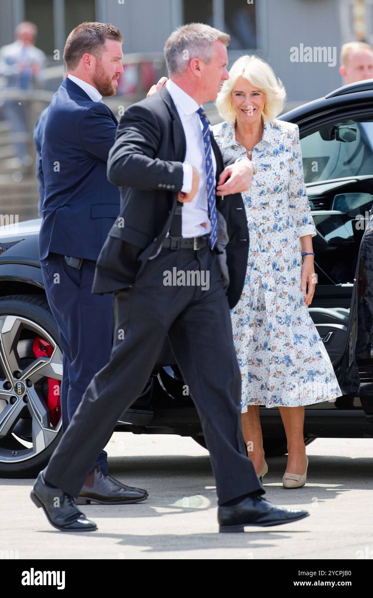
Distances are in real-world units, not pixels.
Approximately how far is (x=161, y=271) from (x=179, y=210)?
235mm

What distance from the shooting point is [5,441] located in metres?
11.2

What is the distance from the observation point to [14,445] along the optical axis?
11273 mm

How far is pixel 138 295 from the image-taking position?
8.12 metres

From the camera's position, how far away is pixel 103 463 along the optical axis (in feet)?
32.8

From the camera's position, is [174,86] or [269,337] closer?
[174,86]

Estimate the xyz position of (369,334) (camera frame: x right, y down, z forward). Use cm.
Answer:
(79, 15, 983)

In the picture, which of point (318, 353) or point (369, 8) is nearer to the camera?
point (318, 353)

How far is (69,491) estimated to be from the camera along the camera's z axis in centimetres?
816

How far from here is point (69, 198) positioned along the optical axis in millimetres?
9773

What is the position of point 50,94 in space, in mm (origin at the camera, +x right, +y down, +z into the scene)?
(-1726, -2610, 28891)

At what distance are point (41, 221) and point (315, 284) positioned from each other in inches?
53.3

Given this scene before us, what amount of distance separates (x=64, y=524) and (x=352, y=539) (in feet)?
3.61

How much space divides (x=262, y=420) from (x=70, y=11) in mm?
27872

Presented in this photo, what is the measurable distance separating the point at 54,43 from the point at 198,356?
3030cm

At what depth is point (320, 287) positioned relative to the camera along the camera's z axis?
36.6 ft

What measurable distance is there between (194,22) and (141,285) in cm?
2987

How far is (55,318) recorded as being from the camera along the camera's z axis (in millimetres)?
10070

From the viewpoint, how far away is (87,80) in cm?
1005

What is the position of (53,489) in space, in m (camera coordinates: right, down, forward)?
(-0.48, 0.69, 8.20)
